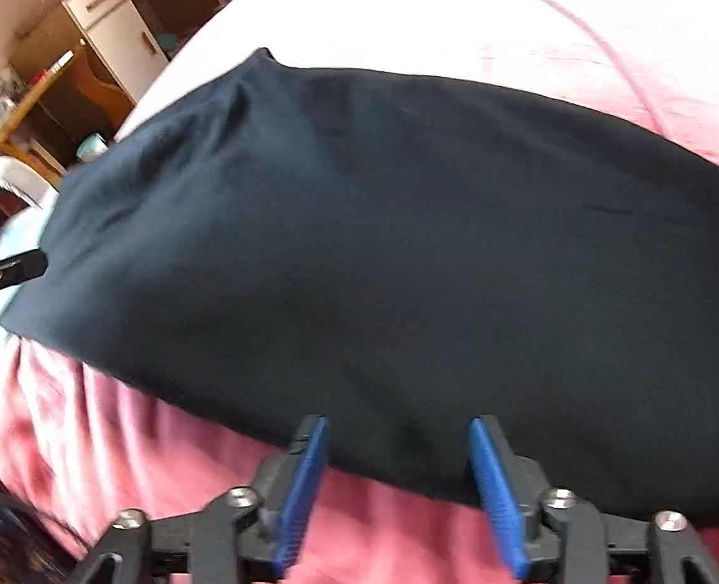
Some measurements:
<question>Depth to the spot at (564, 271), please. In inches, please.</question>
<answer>Approx. 5.3 inches</answer>
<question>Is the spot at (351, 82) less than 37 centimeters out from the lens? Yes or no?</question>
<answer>Yes</answer>
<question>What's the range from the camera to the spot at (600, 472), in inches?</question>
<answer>Approx. 3.9 inches</answer>
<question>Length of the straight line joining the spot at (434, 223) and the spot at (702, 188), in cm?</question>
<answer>Approx. 14.7 centimeters</answer>
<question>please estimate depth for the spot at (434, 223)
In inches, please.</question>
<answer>Approx. 6.1 inches</answer>
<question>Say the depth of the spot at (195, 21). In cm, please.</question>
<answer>Approx. 161.7 centimeters</answer>
